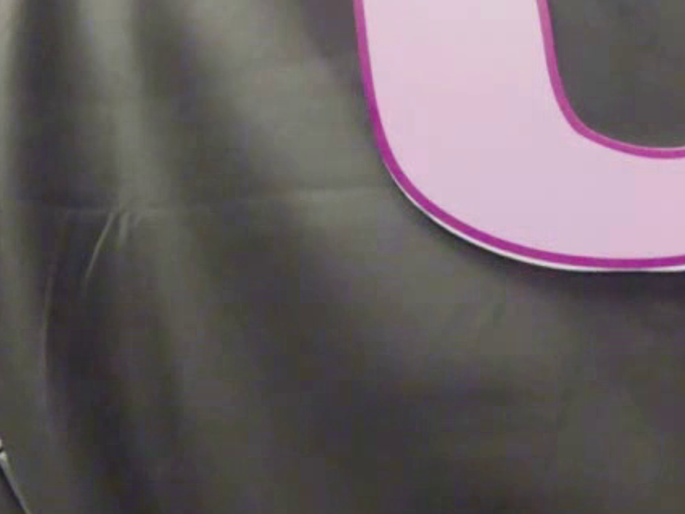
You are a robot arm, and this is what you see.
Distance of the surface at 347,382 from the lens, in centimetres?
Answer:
Approximately 26 cm.
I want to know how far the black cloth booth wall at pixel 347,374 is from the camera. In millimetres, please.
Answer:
Roughly 256 mm.
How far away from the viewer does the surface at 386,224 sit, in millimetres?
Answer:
247 mm, roughly.
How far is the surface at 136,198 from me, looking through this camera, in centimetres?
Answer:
It's roughly 27 cm from the lens.
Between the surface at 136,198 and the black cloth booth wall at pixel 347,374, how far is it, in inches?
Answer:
Around 6 in.
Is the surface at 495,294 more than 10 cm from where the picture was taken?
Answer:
yep
